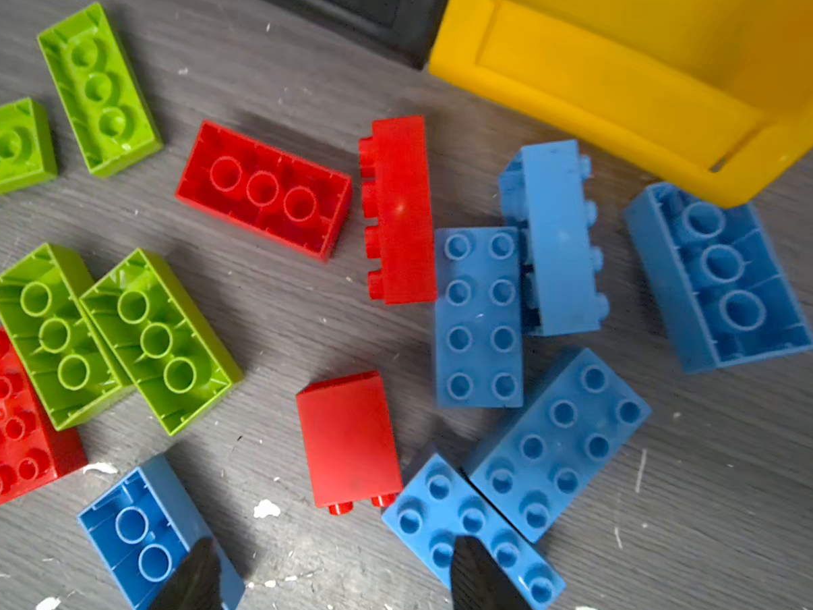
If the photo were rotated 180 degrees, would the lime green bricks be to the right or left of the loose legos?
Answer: Right.
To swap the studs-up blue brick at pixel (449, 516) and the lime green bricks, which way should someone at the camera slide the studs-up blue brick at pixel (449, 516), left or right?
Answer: Left.
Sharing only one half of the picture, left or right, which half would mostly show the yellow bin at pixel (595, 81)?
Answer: Right.
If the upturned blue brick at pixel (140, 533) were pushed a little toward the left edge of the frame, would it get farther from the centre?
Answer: Yes.
